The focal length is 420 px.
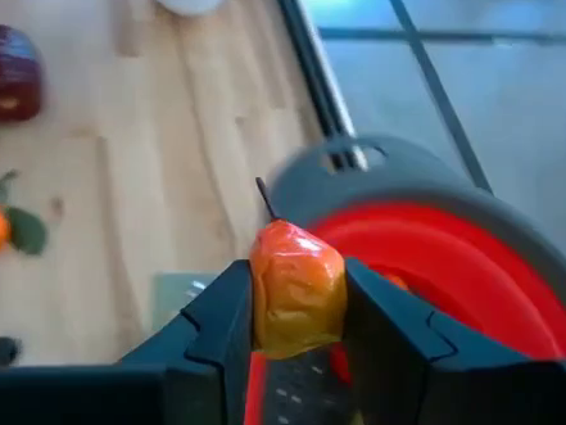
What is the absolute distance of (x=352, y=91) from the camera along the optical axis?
166.8 cm

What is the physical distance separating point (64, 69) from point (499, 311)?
430mm

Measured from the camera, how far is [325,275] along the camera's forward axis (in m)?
0.095

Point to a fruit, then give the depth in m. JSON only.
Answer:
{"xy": [297, 290], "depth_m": 0.093}

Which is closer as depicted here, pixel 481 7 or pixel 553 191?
pixel 553 191

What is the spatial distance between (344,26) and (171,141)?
1620mm

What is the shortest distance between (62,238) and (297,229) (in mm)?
311

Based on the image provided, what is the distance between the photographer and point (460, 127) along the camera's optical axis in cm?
176.4

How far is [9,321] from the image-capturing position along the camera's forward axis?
0.312m

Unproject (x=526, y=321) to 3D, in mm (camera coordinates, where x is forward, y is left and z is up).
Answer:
(227, -129, -58)

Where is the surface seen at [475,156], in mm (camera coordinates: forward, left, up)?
(1728, -778, 229)

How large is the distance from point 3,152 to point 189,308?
1.226 feet

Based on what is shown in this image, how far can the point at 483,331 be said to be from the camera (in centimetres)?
23.6

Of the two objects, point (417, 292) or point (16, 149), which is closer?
point (417, 292)

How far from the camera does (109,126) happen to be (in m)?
0.401

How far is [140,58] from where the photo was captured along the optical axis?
1.454ft

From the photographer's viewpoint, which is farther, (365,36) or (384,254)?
(365,36)

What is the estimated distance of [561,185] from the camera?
180.9cm
